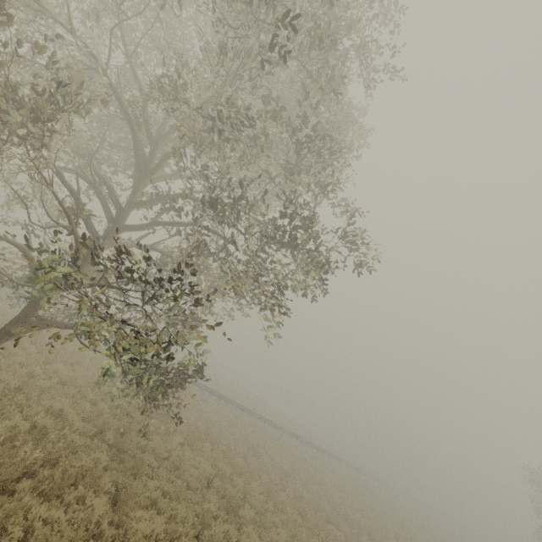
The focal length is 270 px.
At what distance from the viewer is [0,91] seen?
511 cm

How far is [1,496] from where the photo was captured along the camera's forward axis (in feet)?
17.9

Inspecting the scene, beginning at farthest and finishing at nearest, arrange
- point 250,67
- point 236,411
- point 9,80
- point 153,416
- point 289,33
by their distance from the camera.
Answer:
point 236,411, point 153,416, point 250,67, point 289,33, point 9,80

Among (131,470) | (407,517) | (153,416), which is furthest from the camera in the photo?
(407,517)

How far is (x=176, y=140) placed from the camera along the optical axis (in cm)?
1012

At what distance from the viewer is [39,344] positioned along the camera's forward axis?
13.5 m

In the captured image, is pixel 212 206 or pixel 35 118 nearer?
pixel 35 118

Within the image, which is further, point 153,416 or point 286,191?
point 153,416

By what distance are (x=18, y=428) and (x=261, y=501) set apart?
9.53 metres

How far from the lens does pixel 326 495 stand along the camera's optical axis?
19328 millimetres

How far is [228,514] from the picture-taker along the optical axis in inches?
396

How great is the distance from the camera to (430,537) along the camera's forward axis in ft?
84.1

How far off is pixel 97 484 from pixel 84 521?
101 centimetres

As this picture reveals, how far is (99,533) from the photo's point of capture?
6324mm

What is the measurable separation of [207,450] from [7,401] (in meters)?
8.89

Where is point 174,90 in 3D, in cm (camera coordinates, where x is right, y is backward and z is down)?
(-265, -740, -494)

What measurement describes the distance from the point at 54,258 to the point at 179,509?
312 inches

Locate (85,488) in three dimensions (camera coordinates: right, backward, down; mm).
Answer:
(-4953, -7254, 5814)

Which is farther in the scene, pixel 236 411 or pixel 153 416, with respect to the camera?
pixel 236 411

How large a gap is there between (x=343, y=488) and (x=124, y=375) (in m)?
24.5

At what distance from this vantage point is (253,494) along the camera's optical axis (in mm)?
12188
